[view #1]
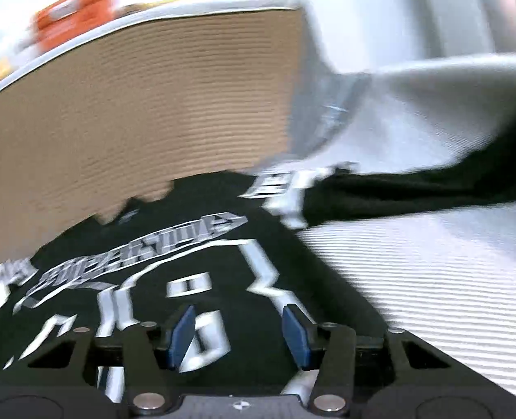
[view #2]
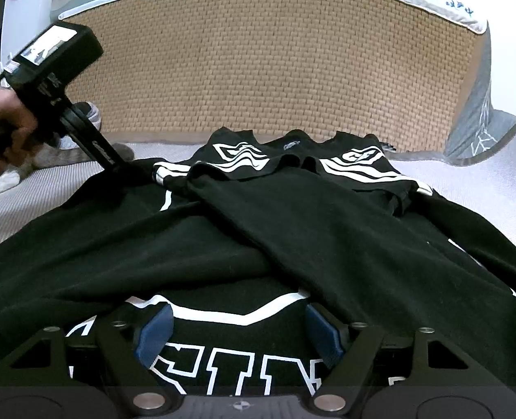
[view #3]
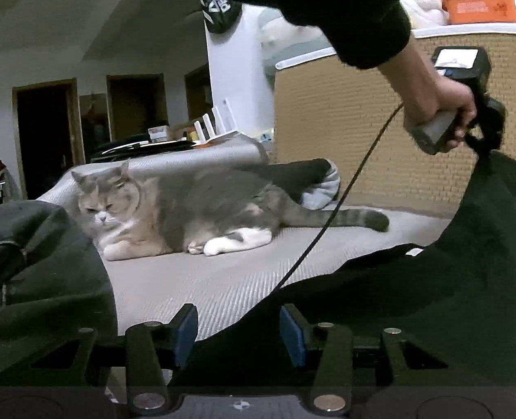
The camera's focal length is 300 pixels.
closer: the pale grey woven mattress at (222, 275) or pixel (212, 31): pale grey woven mattress at (222, 275)
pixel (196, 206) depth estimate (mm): 528
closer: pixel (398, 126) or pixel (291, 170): pixel (398, 126)
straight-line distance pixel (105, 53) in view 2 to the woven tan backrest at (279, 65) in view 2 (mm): 428
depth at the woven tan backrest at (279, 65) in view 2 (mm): 566
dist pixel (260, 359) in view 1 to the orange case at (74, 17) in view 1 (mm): 726
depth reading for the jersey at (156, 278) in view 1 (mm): 288
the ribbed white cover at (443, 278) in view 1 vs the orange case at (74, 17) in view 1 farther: orange case
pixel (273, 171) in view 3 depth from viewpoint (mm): 732
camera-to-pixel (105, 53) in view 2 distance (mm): 619
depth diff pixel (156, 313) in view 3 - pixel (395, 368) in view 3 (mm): 257
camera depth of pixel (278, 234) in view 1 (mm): 287
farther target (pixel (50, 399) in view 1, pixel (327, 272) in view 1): pixel (327, 272) in view 1
